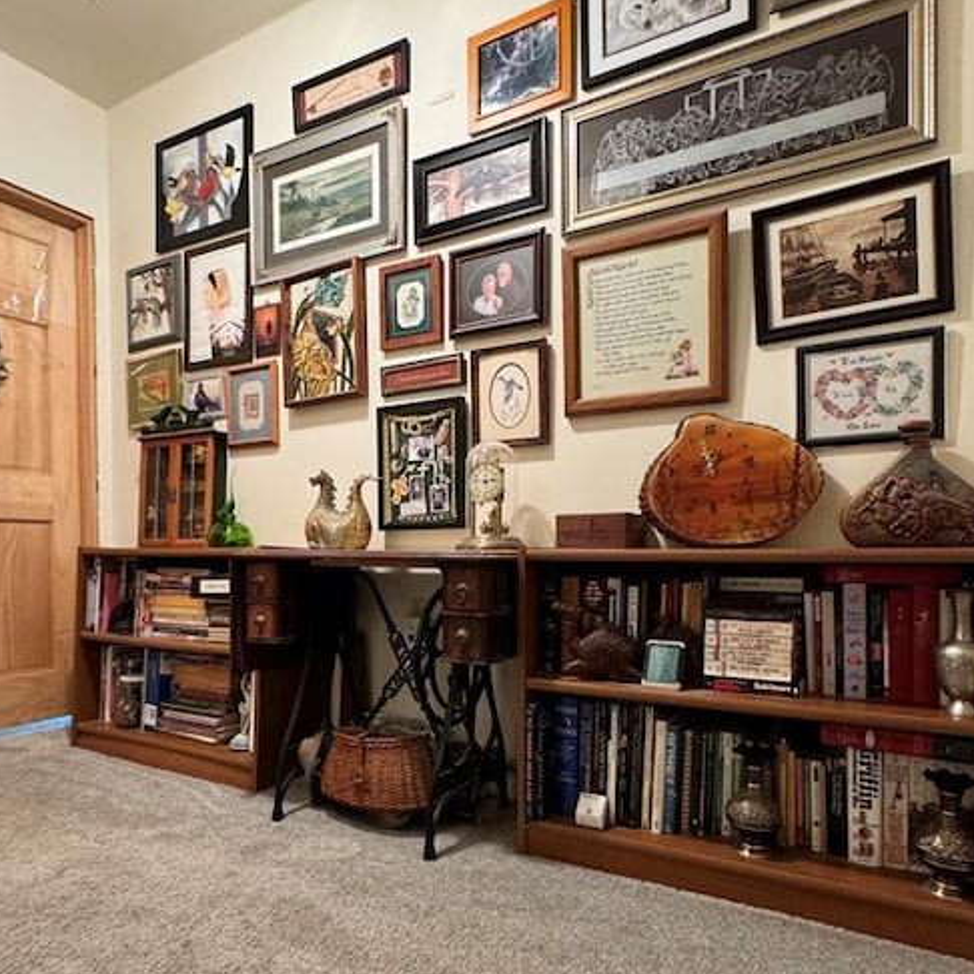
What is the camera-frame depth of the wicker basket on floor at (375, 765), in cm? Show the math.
Edges: (317, 771), (433, 771)
Actual size across the view ≈ 31.3 cm
Size in pixels = 433 − 317 = 116 px
Focal length ≈ 670 px
Distance from the camera = focal length × actual size ÷ size in pixels = 670 × 31.3 ÷ 116 = 180.8 cm
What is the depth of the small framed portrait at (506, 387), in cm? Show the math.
Edges: (513, 343), (513, 449)
Actual size across the view ≈ 33.3 cm
Size in pixels = 449 − 343 = 106 px
Distance from the camera = focal length × actual size ÷ size in pixels = 670 × 33.3 ÷ 106 = 210.5 cm
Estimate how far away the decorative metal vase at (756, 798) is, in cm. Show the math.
Edges: (747, 740), (762, 857)
Actual size across the view ≈ 25.8 cm
Size in pixels = √((762 − 747)² + (857 − 740)²) = 118 px
Distance from the camera = focal length × actual size ÷ size in pixels = 670 × 25.8 ÷ 118 = 146.5 cm
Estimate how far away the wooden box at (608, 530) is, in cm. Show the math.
Edges: (554, 532), (649, 530)
Actual size across the view ≈ 24.5 cm
Size in pixels = √((649 − 554)² + (532 − 530)²) = 95 px
Distance from the camera = focal length × actual size ÷ size in pixels = 670 × 24.5 ÷ 95 = 172.8 cm
